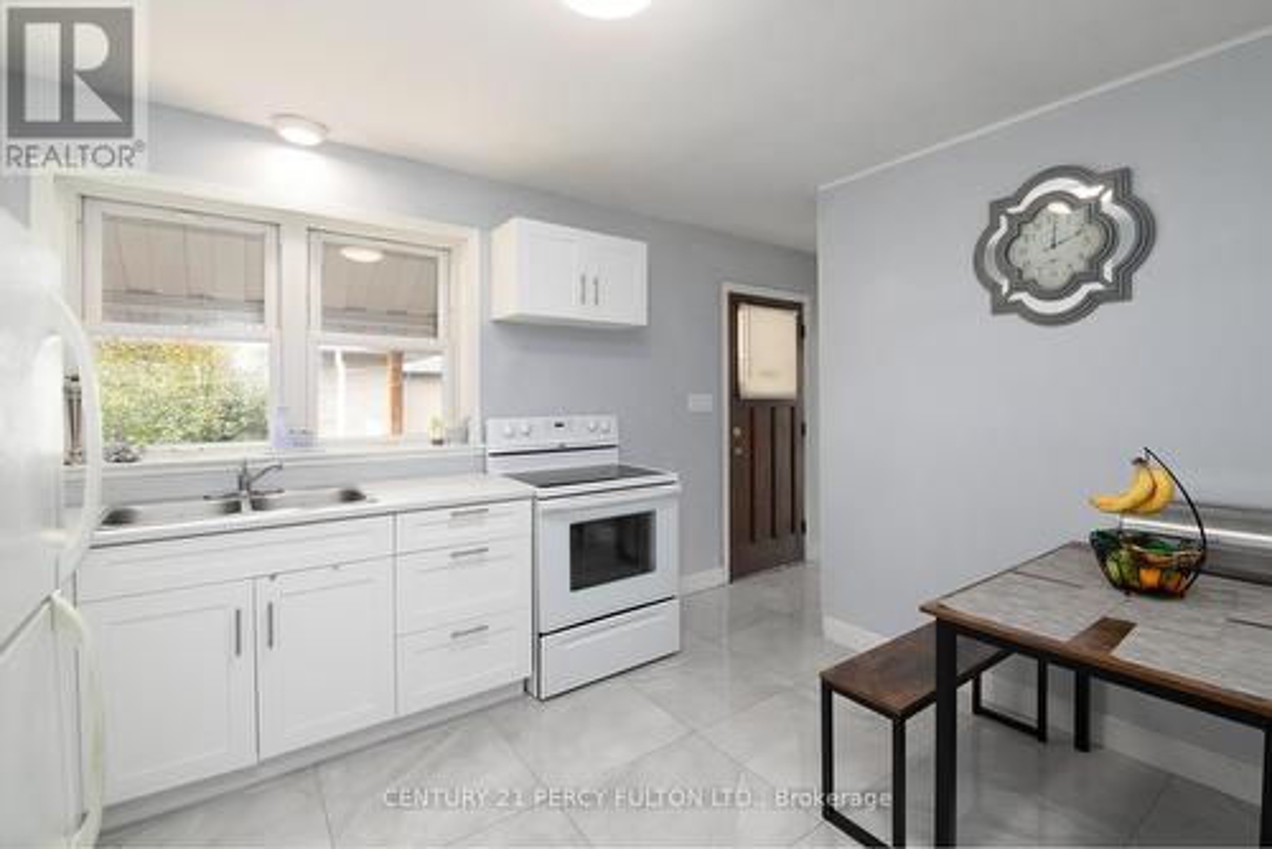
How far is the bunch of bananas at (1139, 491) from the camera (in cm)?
168.9
